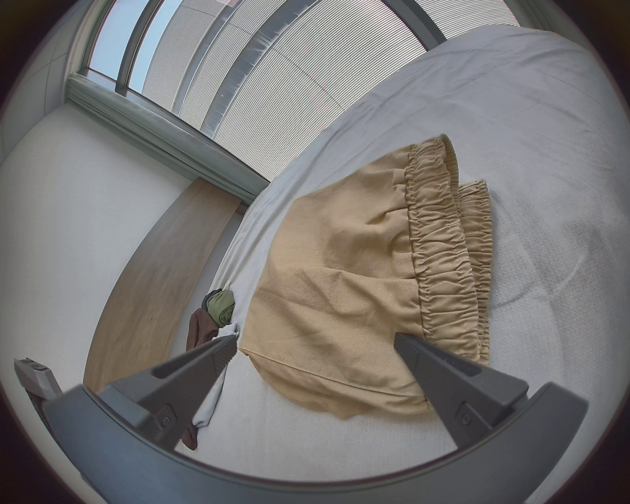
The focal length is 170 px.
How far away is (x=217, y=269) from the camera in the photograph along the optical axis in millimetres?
951

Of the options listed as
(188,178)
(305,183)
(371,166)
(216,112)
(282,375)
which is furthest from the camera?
(188,178)

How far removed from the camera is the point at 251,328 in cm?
18.3

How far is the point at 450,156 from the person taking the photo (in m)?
0.09

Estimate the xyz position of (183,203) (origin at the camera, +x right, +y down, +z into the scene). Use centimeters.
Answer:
(-86.5, -32.2, 92.8)

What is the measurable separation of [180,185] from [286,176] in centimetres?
92.7

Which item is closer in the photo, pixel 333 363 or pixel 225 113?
pixel 333 363

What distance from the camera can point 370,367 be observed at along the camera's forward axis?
8.4 cm

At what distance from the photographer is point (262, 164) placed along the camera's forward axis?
1.10 m

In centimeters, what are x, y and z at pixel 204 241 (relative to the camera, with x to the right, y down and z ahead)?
(-68.1, -6.7, 94.8)

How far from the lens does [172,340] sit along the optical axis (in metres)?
0.62

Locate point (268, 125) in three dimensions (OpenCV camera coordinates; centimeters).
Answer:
(-28.8, -79.3, 89.3)

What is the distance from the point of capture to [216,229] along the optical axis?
3.368 ft

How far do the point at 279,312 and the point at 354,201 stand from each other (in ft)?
0.42

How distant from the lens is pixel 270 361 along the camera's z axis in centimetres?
13.9

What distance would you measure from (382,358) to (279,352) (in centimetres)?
9.2

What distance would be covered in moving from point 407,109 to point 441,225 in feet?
1.04

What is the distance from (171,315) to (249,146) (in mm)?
1125

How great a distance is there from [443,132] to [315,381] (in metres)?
0.29

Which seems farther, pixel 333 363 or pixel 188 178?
pixel 188 178

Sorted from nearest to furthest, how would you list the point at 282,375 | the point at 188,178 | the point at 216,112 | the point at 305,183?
the point at 282,375
the point at 305,183
the point at 216,112
the point at 188,178

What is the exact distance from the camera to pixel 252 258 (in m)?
0.48

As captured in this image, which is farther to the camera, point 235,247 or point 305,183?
point 235,247
